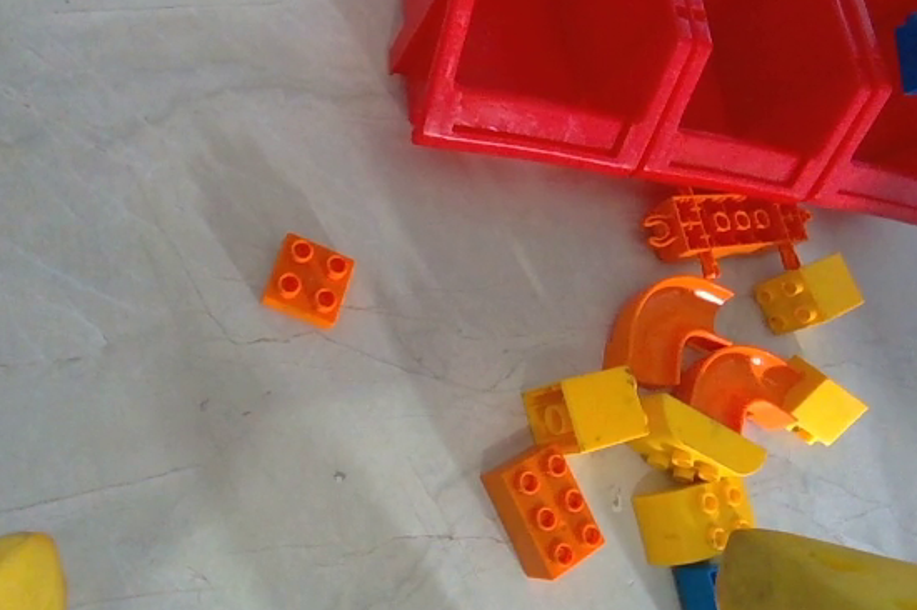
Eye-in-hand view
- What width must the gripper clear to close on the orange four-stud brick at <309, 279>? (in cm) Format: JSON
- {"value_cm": 3.2}
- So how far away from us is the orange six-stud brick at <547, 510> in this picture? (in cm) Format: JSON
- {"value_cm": 27.0}
